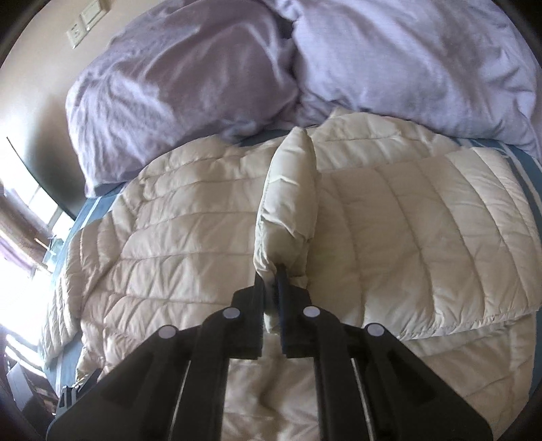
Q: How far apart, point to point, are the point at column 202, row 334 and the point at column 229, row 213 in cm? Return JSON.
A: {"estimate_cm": 14}
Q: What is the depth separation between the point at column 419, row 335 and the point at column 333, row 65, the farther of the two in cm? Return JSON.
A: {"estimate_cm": 11}
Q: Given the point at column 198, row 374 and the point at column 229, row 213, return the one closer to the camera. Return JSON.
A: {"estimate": "point at column 198, row 374"}
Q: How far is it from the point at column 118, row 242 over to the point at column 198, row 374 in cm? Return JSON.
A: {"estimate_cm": 26}
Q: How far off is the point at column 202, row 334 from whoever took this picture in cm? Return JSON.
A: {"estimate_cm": 6}
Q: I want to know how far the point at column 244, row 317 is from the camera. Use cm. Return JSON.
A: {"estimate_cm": 8}
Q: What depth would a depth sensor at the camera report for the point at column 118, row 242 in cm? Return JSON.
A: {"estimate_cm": 23}
